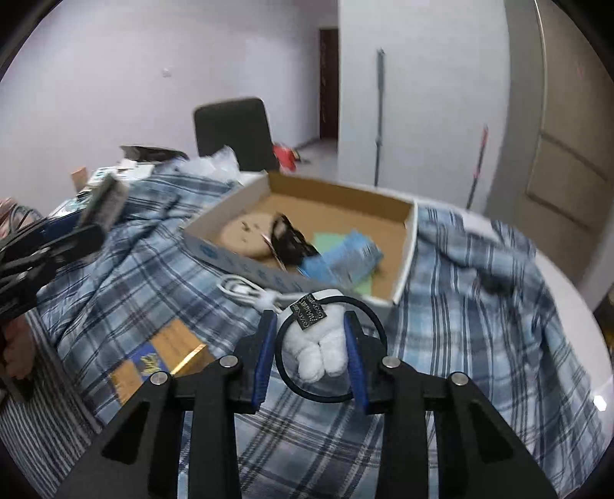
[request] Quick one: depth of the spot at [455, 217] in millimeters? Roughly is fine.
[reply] 343
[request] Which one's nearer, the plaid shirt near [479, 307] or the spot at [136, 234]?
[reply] plaid shirt near [479, 307]
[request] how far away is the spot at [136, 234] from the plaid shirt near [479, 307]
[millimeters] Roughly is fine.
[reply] 459
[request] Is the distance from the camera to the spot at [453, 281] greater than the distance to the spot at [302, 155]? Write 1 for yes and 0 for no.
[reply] 0
